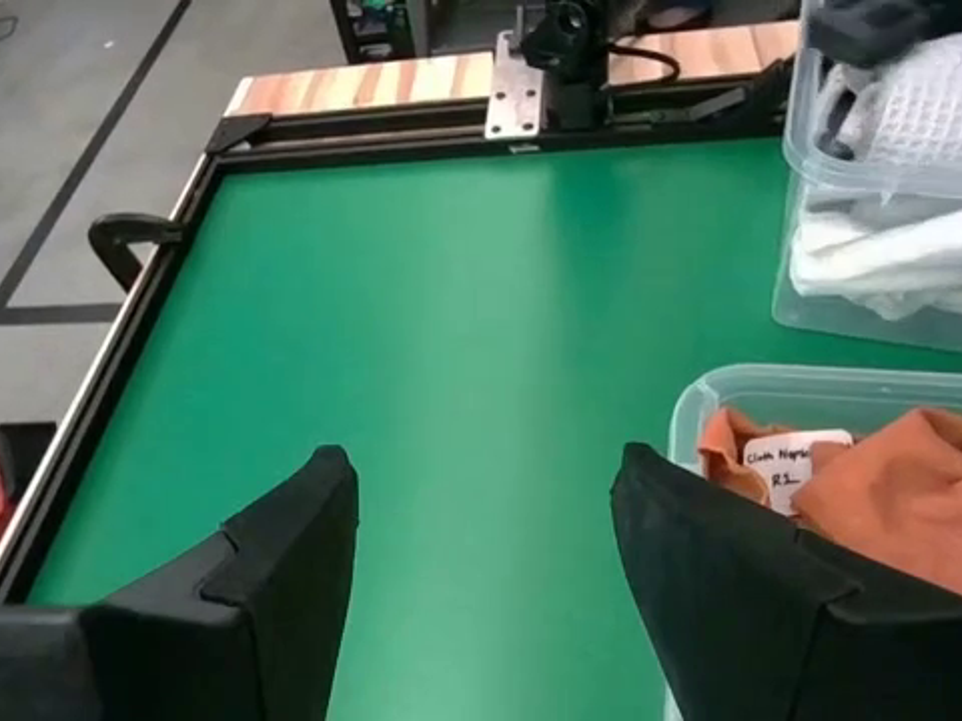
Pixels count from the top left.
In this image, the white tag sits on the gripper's right.
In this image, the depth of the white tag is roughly 26 centimetres.
